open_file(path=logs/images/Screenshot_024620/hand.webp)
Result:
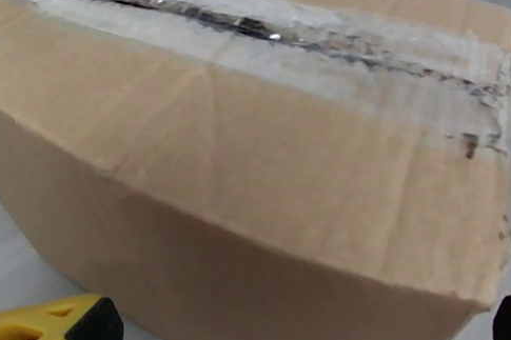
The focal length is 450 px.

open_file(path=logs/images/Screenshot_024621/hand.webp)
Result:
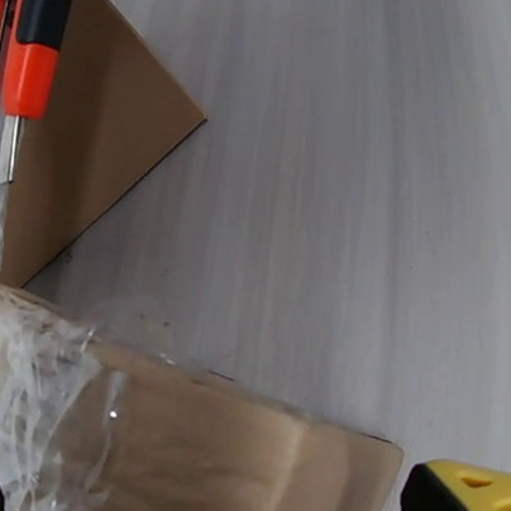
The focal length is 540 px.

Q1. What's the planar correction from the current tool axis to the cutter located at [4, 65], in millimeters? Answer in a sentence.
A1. To center the cutter located at [4, 65] on the tool axis, the gripper moves 56 millimetres to the left and 66 millimetres up.

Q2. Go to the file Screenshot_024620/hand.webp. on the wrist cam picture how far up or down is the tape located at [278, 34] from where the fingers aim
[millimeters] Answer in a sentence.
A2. According to the wrist camera, the tape located at [278, 34] sits relative to the claw's center line at 42 millimetres up.

